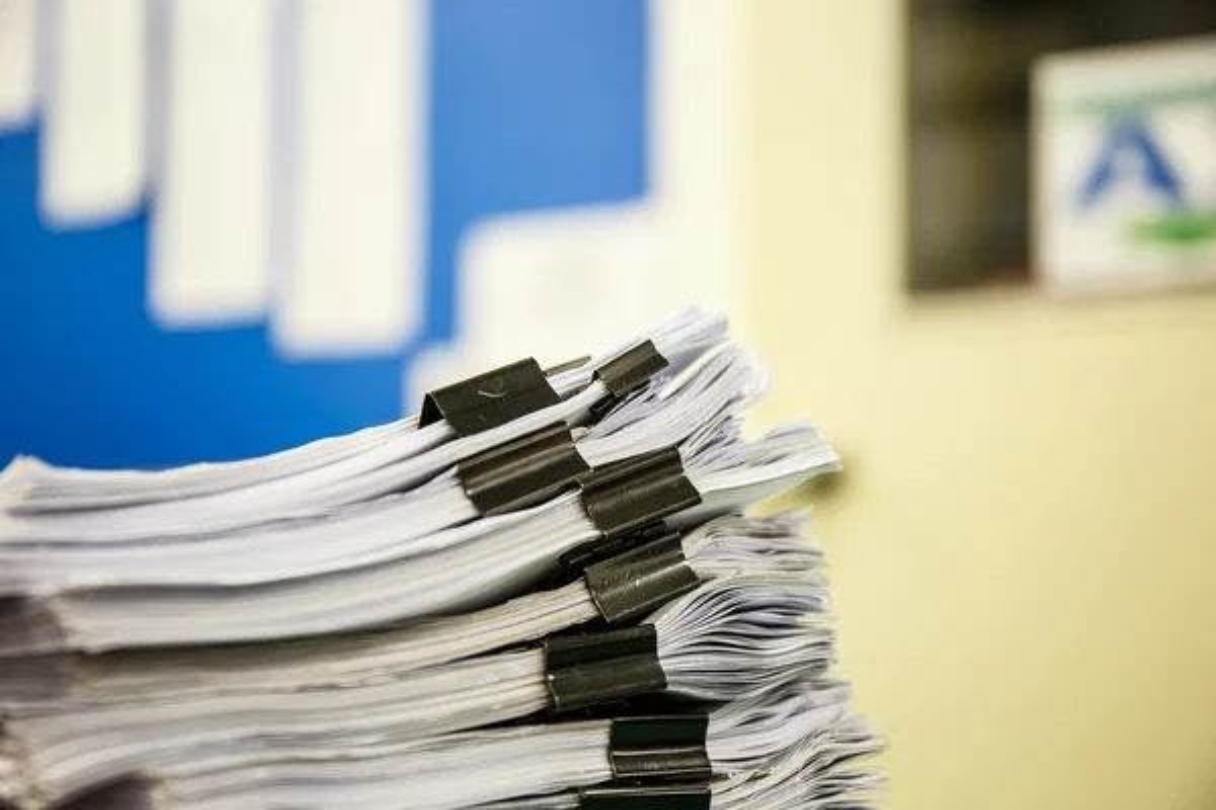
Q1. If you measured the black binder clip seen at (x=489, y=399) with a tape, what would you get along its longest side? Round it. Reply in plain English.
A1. From one end to the other, the black binder clip seen at (x=489, y=399) is roughly 5 centimetres.

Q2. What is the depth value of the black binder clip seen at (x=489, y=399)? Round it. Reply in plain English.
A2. The black binder clip seen at (x=489, y=399) sits 64 centimetres from the camera.

